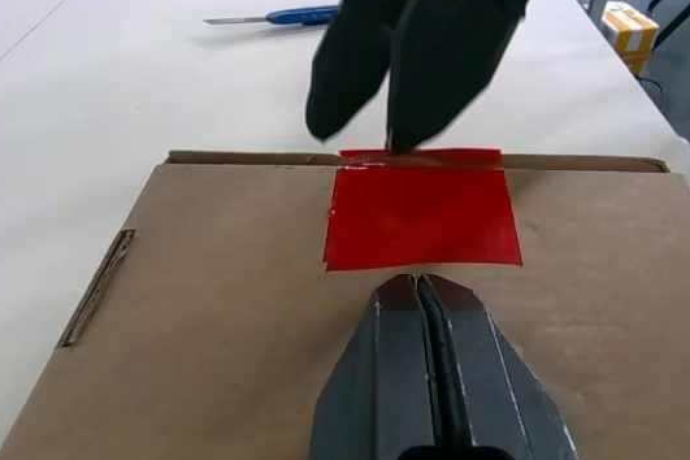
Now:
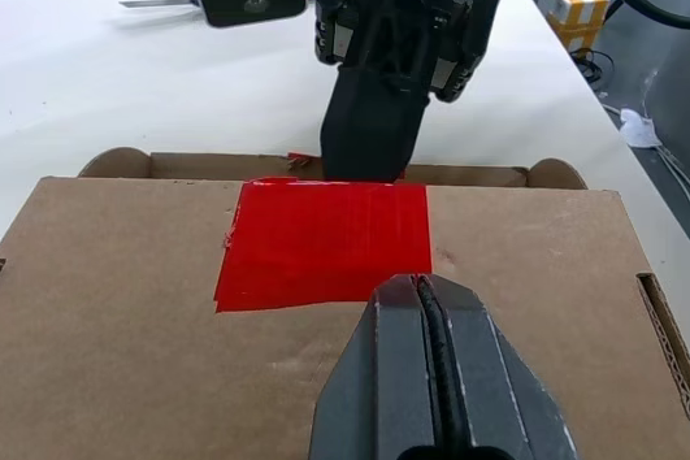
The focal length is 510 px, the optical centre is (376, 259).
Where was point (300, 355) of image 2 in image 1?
hidden
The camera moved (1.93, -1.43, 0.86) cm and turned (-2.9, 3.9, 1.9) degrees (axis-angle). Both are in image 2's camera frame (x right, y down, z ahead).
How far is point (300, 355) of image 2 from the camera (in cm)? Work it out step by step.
Match in image 1: hidden, so can't triangulate
Estimated depth: about 9.4 cm
